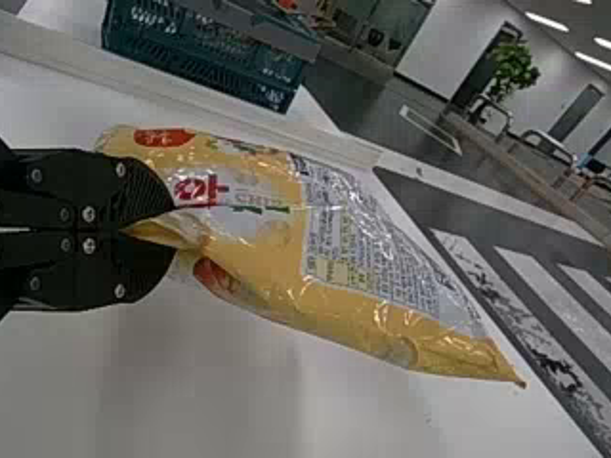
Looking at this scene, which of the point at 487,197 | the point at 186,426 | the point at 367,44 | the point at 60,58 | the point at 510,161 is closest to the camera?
the point at 186,426

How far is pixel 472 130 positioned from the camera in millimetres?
7808

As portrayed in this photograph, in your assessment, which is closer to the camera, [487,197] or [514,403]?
[514,403]

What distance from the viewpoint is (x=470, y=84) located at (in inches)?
373.57

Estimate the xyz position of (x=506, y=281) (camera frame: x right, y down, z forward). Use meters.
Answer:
(1.370, 0.358, 2.830)

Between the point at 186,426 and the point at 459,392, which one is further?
the point at 459,392

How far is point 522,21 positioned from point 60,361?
11.252 meters

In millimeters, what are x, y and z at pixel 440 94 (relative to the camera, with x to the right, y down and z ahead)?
(3117, -3126, 9609)

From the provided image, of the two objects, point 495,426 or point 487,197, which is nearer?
point 495,426

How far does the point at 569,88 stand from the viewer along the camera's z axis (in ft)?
33.806

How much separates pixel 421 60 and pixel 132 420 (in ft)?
32.714

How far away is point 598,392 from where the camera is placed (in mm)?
2201

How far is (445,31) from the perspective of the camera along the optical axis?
885.5 centimetres

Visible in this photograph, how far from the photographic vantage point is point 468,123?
8.173 metres

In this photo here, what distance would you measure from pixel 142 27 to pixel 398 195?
2.758 meters

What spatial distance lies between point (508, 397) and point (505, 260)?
3.064 m

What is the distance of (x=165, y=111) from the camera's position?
22.57 inches

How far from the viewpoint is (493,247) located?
3.300 metres

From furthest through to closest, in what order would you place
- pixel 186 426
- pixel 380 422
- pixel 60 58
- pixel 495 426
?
pixel 60 58, pixel 495 426, pixel 380 422, pixel 186 426

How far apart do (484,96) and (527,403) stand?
29.169 feet

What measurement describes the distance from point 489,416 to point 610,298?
4.194 m

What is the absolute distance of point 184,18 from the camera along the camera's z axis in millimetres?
600

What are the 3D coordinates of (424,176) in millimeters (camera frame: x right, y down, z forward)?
(1150, -508, 4012)
